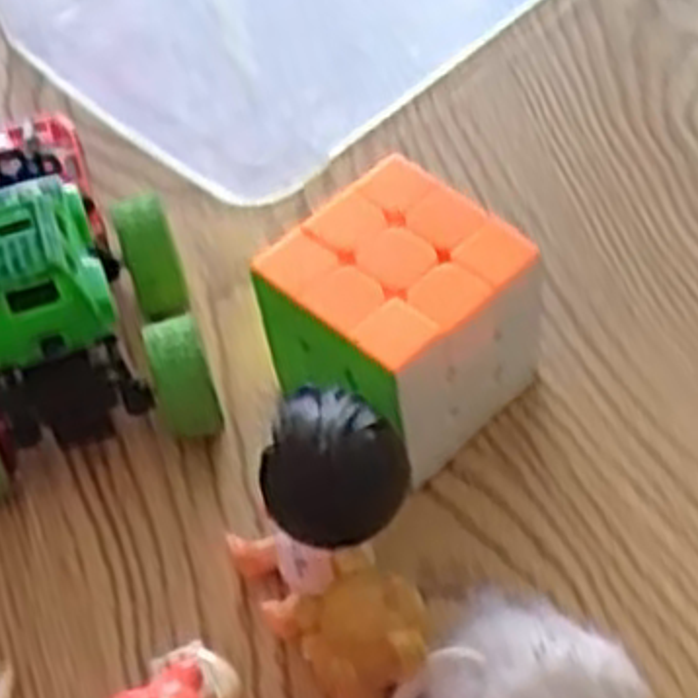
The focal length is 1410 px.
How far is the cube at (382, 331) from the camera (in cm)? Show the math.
Edges: (310, 214), (499, 414)
Real size ~ 7.6 cm
Size in the image = sqrt((499 - 310)**2 + (414 - 214)**2) = 275 px
Depth = focal length * real size / size in the image = 1410 * 7.6 / 275 = 39.0 cm
